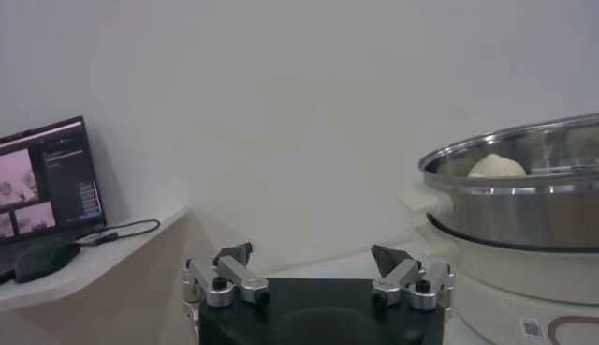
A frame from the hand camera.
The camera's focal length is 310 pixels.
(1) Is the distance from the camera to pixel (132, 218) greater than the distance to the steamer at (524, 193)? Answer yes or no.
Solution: yes
